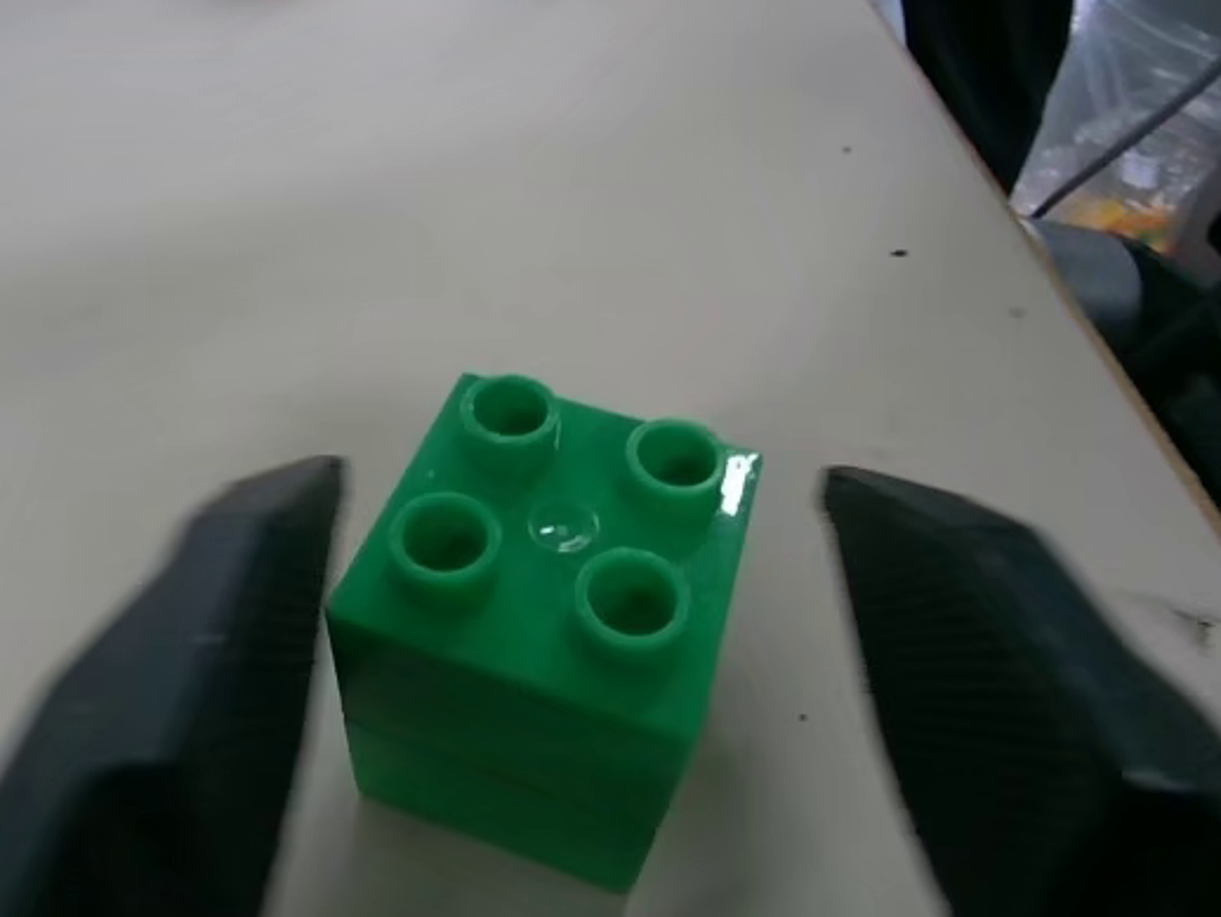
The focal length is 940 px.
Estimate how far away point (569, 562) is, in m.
0.09
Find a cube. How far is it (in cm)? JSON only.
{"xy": [526, 609], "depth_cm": 8.5}
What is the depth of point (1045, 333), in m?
0.18
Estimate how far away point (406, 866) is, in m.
0.10
